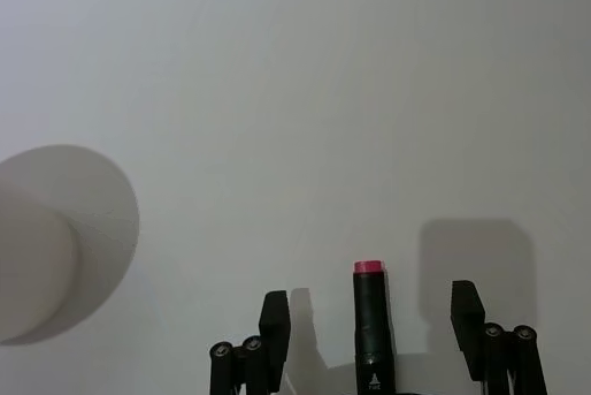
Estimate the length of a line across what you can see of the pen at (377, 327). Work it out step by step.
True size ~ 1.7 cm
Edges: (355, 328), (392, 327)
Size in pixels = sqrt((392 - 355)**2 + (328 - 327)**2) = 37 px
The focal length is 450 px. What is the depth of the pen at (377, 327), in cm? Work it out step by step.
Depth = focal length * true size / size in pixels = 450 * 1.7 / 37 = 20.7 cm
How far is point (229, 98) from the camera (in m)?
0.251
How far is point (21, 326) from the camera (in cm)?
20.2
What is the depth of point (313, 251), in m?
0.226
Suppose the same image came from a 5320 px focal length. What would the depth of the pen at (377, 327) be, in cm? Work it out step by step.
Depth = focal length * true size / size in pixels = 5320 * 1.7 / 37 = 244.4 cm
